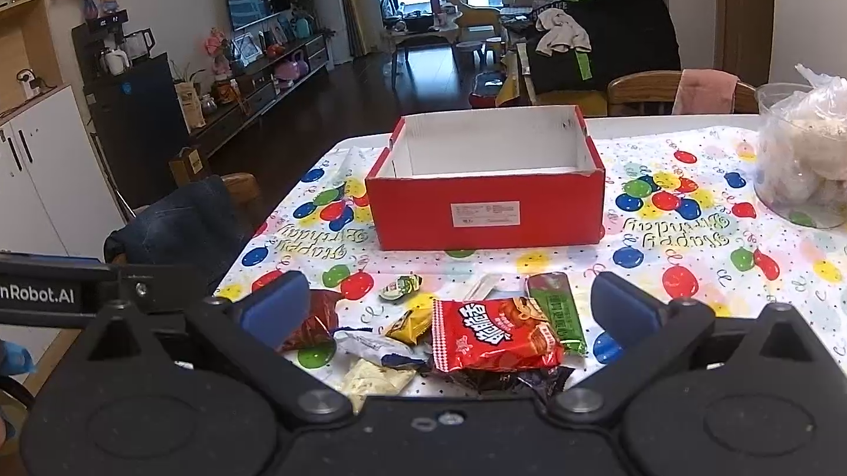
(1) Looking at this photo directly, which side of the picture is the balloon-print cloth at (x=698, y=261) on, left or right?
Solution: Right
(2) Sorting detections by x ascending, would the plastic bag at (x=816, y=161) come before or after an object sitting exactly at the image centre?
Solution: After
